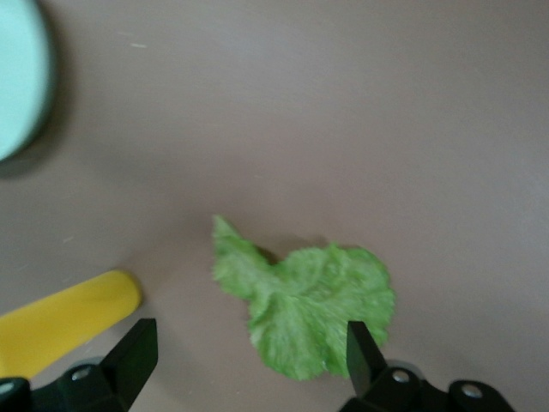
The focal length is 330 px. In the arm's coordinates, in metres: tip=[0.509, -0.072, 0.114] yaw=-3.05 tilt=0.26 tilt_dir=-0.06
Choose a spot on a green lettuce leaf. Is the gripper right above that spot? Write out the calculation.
Green lettuce leaf: at (304, 298)
Spot straight below the gripper: (295, 272)
Offset right in the image: about 0.006 m
Offset up in the image: about -0.023 m
Image right, in the arm's axes = (cos(yaw), sin(yaw)) = (cos(-3.05), sin(-3.05)) = (-0.996, -0.091)
Image up, in the arm's axes = (-sin(yaw), cos(yaw)) = (0.091, -0.996)
Move = offset right * image right + offset up * image up = 0.006 * (-0.996, -0.091) + (-0.023) * (0.091, -0.996) = (-0.008, 0.022) m
Goal = tip + move = (0.509, -0.072) + (-0.008, 0.022) = (0.501, -0.050) m
Distance to move = sqrt((-0.008)^2 + 0.022^2) = 0.023 m
Lined up (within 0.02 m)? 0.023 >= 0.02, so no
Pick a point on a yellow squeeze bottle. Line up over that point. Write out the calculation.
Yellow squeeze bottle: at (43, 330)
Spot straight below the gripper: (295, 272)
Offset right in the image: about -0.159 m
Offset up in the image: about -0.028 m
Image right, in the arm's axes = (cos(yaw), sin(yaw)) = (cos(-3.05), sin(-3.05)) = (-0.996, -0.091)
Image up, in the arm's axes = (-sin(yaw), cos(yaw)) = (0.091, -0.996)
Move = offset right * image right + offset up * image up = -0.159 * (-0.996, -0.091) + (-0.028) * (0.091, -0.996) = (0.156, 0.042) m
Goal = tip + move = (0.509, -0.072) + (0.156, 0.042) = (0.665, -0.030) m
Distance to move = sqrt(0.156^2 + 0.042^2) = 0.162 m
Lined up before the move (within 0.02 m)? 0.162 >= 0.02, so no
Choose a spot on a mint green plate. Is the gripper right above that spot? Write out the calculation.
Mint green plate: at (26, 49)
Spot straight below the gripper: (295, 272)
Offset right in the image: about -0.265 m
Offset up in the image: about 0.204 m
Image right, in the arm's axes = (cos(yaw), sin(yaw)) = (cos(-3.05), sin(-3.05)) = (-0.996, -0.091)
Image up, in the arm's axes = (-sin(yaw), cos(yaw)) = (0.091, -0.996)
Move = offset right * image right + offset up * image up = -0.265 * (-0.996, -0.091) + 0.204 * (0.091, -0.996) = (0.283, -0.179) m
Goal = tip + move = (0.509, -0.072) + (0.283, -0.179) = (0.792, -0.251) m
Distance to move = sqrt(0.283^2 + (-0.179)^2) = 0.335 m
Lined up (within 0.02 m)? 0.335 >= 0.02, so no
